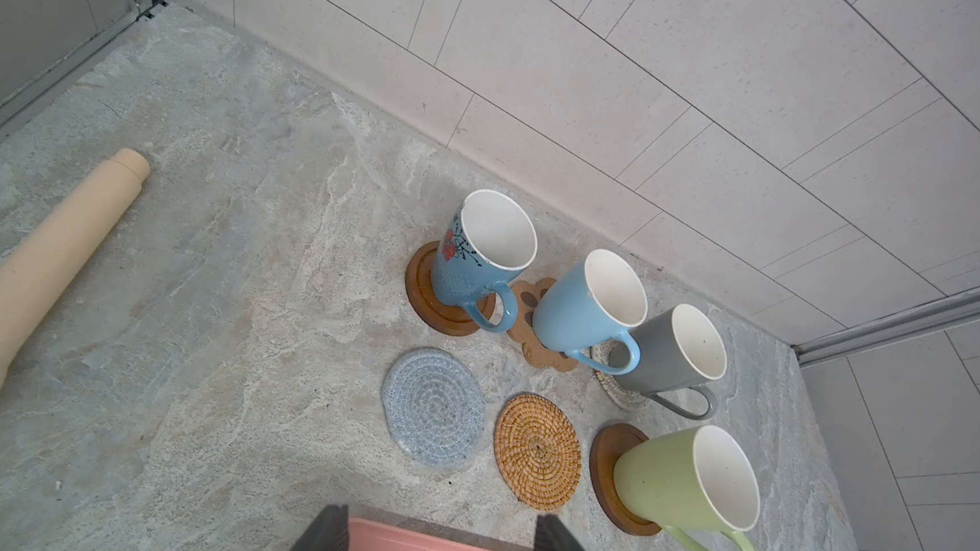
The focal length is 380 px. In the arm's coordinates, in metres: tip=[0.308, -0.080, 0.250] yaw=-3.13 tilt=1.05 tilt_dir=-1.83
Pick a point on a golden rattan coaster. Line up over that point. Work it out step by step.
Golden rattan coaster: pixel (537, 446)
Where the gripper would land: (297, 539)
Error right in the picture ~ 0.226 m
Error up in the picture ~ 0.076 m
Picture right, in the arm's axes = (cos(yaw), sin(yaw)) = (cos(-3.13), sin(-3.13)) = (-1.000, -0.012)
Picture up, in the arm's axes = (-sin(yaw), cos(yaw)) = (0.012, -1.000)
Move = error right * picture right + error up * picture up = 0.226 * (-1.000, -0.012) + 0.076 * (0.012, -1.000) = (-0.225, -0.079) m
Goal = tip + move = (0.308, -0.080) + (-0.225, -0.079) = (0.083, -0.159) m
Distance to move = sqrt((-0.225)**2 + (-0.079)**2) = 0.238 m
Lined up to begin with (within 0.02 m)? 0.238 >= 0.02, so no
